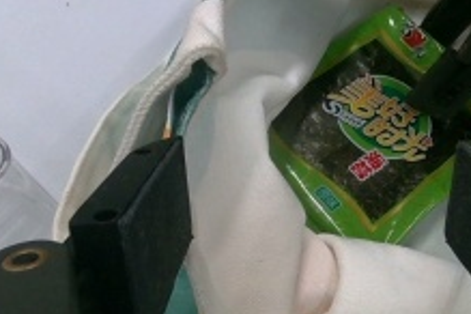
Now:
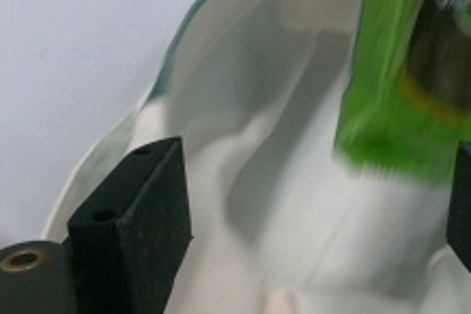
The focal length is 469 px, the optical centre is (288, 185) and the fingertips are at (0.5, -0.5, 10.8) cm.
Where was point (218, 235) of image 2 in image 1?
[259, 169]
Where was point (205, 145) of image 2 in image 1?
[245, 78]
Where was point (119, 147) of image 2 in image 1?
[145, 99]
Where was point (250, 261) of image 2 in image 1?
[292, 201]
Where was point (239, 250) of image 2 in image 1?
[281, 188]
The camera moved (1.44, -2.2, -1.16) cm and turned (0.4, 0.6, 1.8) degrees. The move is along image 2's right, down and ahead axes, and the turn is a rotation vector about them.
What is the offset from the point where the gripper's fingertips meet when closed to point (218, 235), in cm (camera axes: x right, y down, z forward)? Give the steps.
Same point in image 1: (259, 169)
Lens distortion: small
Without the rotation = (259, 169) rotated by (-0.4, -0.6, -1.8) degrees = (254, 173)
Disparity in y = 173 - 235 = -62 px
Pixels from centre = 173 - 185 = -12 px
Depth = (focal length · move down - pixels from centre · move ahead) / disparity = (469 · (-2.2) - (-12) · (-1.16)) / (-62) = (-1031.8 - 13.92) / (-62) = -1045.72 / (-62) = 16.9 cm
Right of the camera = (x - centre x) · depth / focal length = (218 - 288) · 16.9 / 469 = -2.5 cm
Down from the camera = (y - centre y) · depth / focal length = (235 - 185) · 16.9 / 469 = 1.8 cm
Offset = (right, down, depth) - fingertips = (-2.5, 1.8, 16.9) - (0.5, -0.5, 10.8) = (-3.0, 2.3, 6.1) cm
Would closing now pinch that exact spot? no
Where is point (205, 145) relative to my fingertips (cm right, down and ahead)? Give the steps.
Same point in image 1: (245, 78)
Lens distortion: small
Without the rotation = (245, 78) rotated by (-0.4, -0.6, -1.8) degrees = (237, 83)
Disparity in y = 83 - 145 = -62 px
Pixels from centre = 83 - 185 = -102 px
Depth = (focal length · move down - pixels from centre · move ahead) / disparity = (469 · (-2.2) - (-102) · (-1.16)) / (-62) = (-1031.8 - 118.32) / (-62) = -1150.12 / (-62) = 18.6 cm
Right of the camera = (x - centre x) · depth / focal length = (205 - 288) · 18.6 / 469 = -3.3 cm
Down from the camera = (y - centre y) · depth / focal length = (145 - 185) · 18.6 / 469 = -1.6 cm
Offset = (right, down, depth) - fingertips = (-3.3, -1.6, 18.6) - (0.5, -0.5, 10.8) = (-3.8, -1.1, 7.8) cm
Would closing now pinch that exact spot? no
